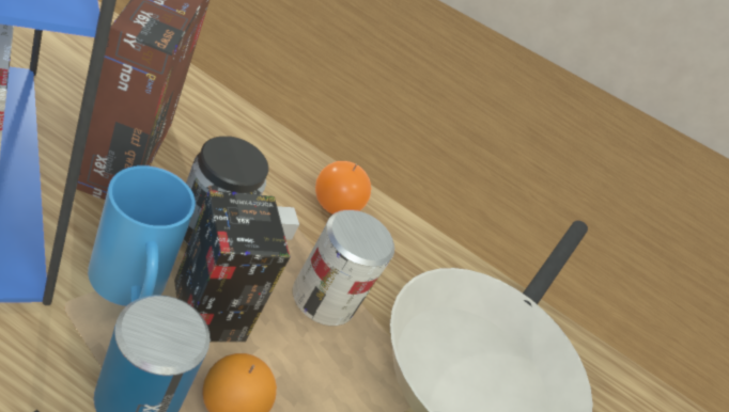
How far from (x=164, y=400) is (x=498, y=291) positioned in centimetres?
44.4

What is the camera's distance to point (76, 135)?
0.543 metres

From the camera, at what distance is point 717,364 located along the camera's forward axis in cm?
252.8

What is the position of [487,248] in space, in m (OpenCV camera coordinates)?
(0.402, 0.138, 2.461)

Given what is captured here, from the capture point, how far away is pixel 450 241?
979 millimetres

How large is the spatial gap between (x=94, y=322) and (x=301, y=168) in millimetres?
362

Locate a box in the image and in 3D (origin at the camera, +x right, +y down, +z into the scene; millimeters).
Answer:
(144,73), at (-201, -122, 680)

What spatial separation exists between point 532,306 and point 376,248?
9.70 inches

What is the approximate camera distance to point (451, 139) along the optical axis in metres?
2.835

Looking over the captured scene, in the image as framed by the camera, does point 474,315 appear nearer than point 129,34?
No

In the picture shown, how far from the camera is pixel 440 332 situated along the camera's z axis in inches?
33.47

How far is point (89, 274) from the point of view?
71.0 cm

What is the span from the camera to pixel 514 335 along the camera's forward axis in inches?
35.09

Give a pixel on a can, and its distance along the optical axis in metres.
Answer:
[150, 365], 0.551 metres

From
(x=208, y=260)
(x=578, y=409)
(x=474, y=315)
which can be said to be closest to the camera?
(x=208, y=260)

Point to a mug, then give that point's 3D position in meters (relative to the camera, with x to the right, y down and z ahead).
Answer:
(138, 240), at (-0.197, 0.030, 0.647)

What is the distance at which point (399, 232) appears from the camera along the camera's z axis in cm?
95.0

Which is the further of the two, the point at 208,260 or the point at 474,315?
the point at 474,315

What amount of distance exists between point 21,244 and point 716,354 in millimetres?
2442

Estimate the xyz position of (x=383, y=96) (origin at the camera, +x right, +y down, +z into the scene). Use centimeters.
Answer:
(7.1, -41.5, 285.1)
